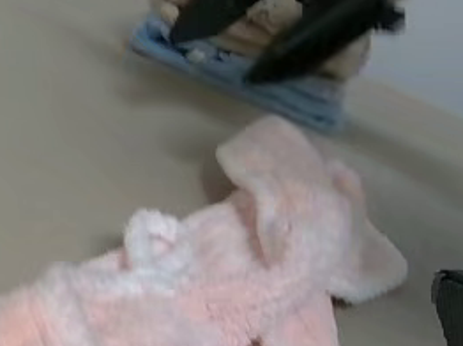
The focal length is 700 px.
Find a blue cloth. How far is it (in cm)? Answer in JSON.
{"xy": [311, 101], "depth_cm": 49.7}
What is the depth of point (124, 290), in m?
0.24
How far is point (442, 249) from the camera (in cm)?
37.7
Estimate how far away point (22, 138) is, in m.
0.32
